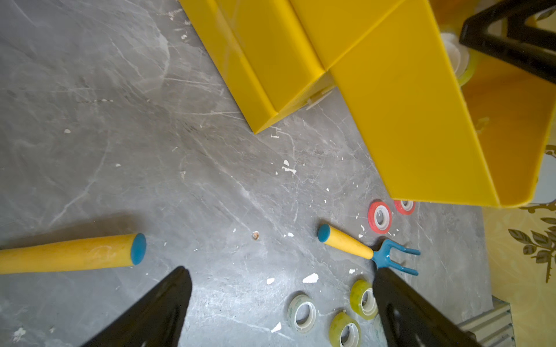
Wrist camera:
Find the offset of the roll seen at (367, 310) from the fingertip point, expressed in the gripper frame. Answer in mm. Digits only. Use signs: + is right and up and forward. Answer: 136, -230, 112
